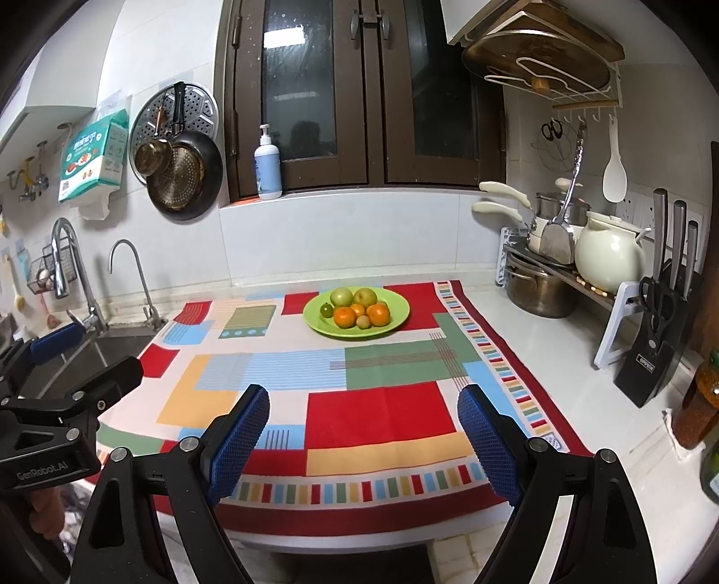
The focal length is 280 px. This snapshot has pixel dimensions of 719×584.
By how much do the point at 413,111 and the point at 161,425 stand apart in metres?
0.835

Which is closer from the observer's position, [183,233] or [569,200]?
[569,200]

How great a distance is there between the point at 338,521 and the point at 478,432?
212 mm

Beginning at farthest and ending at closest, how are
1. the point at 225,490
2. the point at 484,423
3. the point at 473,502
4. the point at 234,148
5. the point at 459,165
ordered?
the point at 459,165, the point at 234,148, the point at 473,502, the point at 484,423, the point at 225,490

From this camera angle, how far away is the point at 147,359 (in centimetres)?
43.0

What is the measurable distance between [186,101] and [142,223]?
345mm

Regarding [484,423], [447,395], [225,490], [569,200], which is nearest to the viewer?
[225,490]

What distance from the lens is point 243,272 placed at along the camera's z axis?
25.64 inches

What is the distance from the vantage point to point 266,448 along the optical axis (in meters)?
0.290

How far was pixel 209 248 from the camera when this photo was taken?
2.006 feet

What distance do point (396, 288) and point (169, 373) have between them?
21.06 inches

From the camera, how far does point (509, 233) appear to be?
624mm

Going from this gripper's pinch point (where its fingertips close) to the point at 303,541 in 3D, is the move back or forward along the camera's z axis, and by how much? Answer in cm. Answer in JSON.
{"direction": "forward", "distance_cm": 5.8}

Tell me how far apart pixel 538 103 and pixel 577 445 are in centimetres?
76.8

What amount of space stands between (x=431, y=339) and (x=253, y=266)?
45.6 centimetres

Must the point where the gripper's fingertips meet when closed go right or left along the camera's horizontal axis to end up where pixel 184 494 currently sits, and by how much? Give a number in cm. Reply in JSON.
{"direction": "left", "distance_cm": 4.7}

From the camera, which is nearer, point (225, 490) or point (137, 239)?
point (225, 490)

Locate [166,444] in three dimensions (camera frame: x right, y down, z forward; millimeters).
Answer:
(-268, 184, 271)

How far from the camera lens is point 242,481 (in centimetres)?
24.4

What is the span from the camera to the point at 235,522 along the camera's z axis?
0.196 meters

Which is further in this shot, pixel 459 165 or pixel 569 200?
pixel 459 165

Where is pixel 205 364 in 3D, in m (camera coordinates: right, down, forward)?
(-0.289, 0.101, 0.439)

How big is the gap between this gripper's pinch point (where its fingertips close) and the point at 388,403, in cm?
24.8

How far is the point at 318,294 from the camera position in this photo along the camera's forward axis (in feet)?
2.070

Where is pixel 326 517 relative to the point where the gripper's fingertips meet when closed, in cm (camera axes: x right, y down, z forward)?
(-3.7, 16.9, 8.4)

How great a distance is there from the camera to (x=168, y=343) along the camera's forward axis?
490 mm

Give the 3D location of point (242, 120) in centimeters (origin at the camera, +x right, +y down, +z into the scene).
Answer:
(-30.6, -47.6, 53.1)
